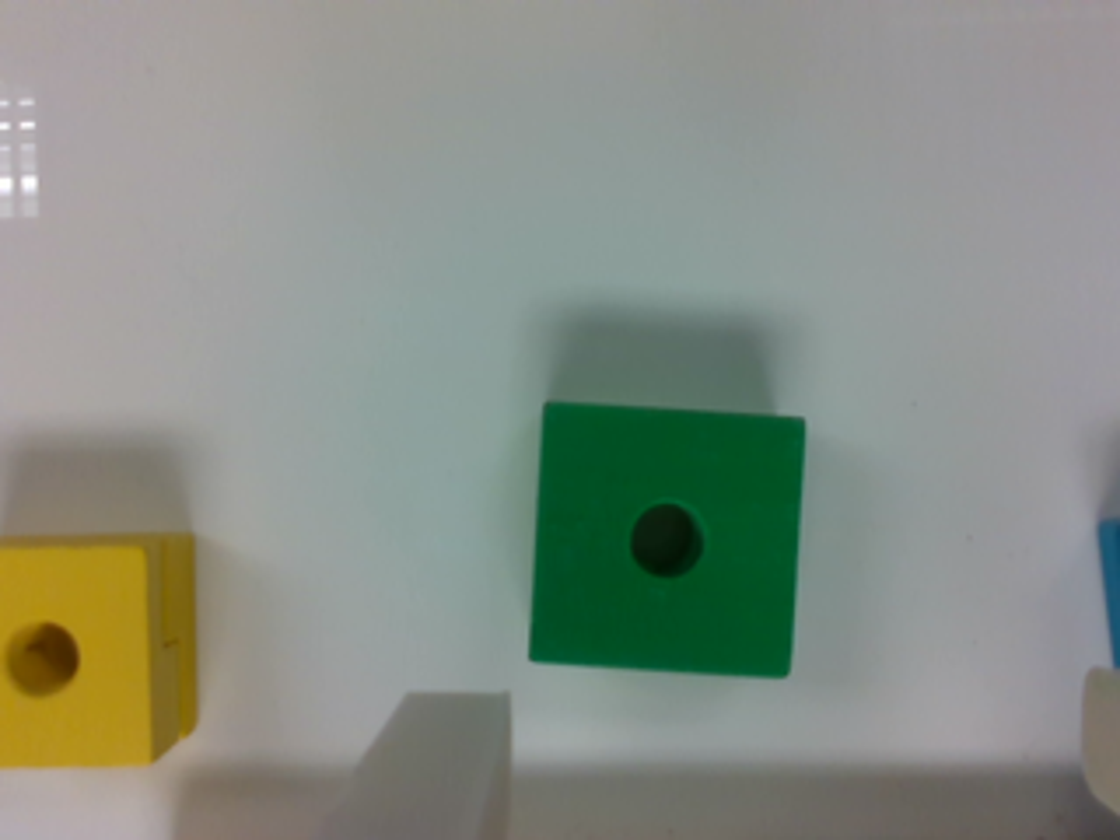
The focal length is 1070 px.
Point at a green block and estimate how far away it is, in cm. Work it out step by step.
Position in the image: (666, 509)
Endpoints: (536, 532), (795, 547)
Size in pixels = √((795 - 536)² + (547 - 532)²) = 259 px
Real size ≈ 5.9 cm
Distance from the camera = focal length × real size / size in pixels = 1070 × 5.9 / 259 = 24.4 cm
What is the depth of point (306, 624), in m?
0.273
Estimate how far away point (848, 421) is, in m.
0.272
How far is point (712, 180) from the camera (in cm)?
27.2
